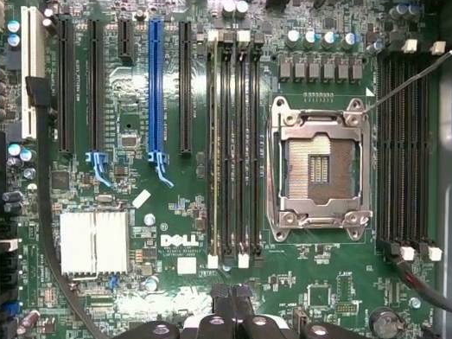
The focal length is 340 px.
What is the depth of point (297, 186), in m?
0.242
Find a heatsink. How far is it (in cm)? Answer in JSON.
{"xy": [94, 242], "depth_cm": 23.0}
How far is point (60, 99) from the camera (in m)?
0.227
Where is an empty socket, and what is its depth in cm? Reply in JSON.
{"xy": [316, 169], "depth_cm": 24.3}
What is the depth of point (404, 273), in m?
0.229
